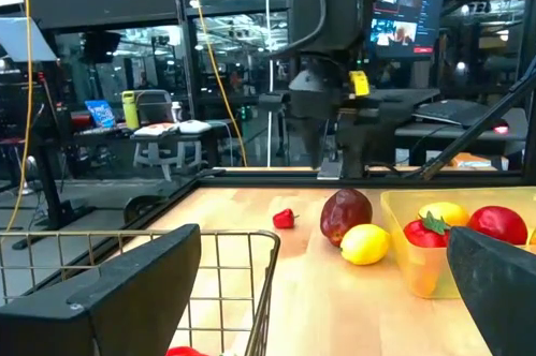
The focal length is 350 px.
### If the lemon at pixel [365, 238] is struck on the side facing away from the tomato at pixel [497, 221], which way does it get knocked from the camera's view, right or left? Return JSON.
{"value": "right"}

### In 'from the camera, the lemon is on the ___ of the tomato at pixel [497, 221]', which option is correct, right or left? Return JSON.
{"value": "left"}

